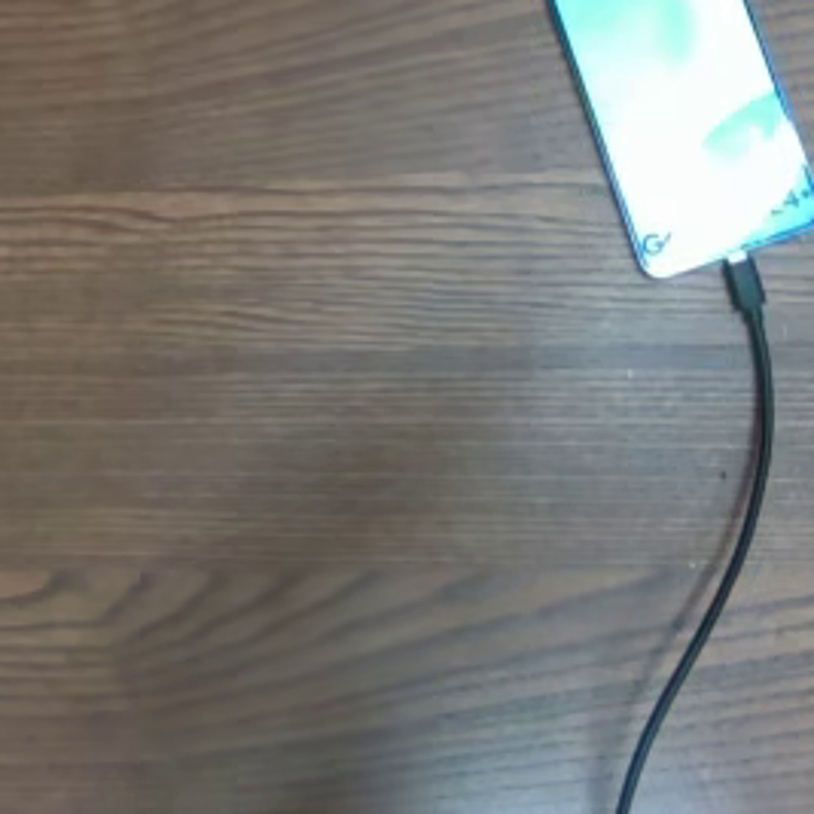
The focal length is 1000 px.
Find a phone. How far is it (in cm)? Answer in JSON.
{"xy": [687, 105], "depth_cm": 39.9}
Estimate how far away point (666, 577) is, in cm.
39.9
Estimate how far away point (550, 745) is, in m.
0.400
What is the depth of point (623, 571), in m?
0.401
